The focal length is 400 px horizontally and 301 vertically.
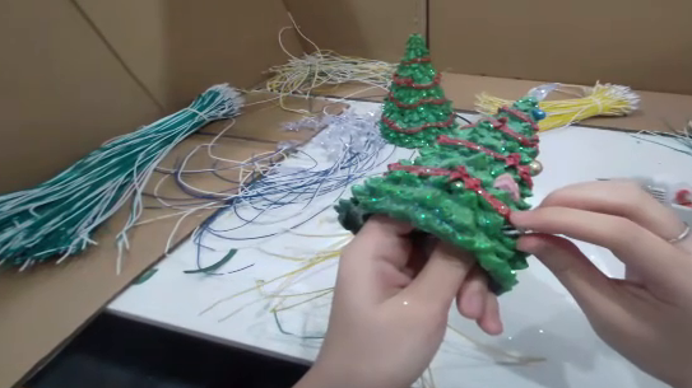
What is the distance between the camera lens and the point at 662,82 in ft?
1.861

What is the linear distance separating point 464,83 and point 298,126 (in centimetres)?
31.1

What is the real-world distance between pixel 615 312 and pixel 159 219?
0.377m

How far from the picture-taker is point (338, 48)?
72.2cm

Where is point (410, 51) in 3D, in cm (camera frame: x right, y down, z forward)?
(6.6, -20.3, 40.1)

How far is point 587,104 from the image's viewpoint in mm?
468

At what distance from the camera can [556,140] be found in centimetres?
47.2

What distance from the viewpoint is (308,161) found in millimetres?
476

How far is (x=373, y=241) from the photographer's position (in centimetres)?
18.9

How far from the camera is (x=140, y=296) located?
0.367 meters

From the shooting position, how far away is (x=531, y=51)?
59.1cm

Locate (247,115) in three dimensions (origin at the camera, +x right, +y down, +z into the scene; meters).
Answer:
(-0.129, -0.144, 0.569)

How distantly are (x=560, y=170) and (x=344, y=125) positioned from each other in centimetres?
28.3

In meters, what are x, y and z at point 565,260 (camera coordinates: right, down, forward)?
(0.094, 0.038, 0.168)

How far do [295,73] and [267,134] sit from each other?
0.691 feet

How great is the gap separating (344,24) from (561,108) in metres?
0.437

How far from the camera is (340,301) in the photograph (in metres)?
0.194
